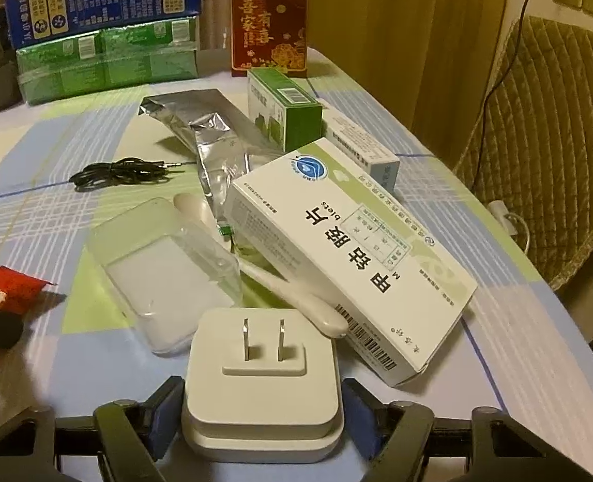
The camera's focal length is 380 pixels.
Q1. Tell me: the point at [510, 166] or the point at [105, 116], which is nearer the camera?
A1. the point at [105, 116]

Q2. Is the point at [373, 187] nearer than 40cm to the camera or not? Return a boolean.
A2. true

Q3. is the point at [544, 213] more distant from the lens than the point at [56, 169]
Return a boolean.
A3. true

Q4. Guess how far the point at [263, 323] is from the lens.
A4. roughly 14.1cm

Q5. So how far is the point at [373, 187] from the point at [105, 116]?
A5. roughly 35.2cm

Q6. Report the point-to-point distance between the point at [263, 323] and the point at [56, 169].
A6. roughly 29.1cm

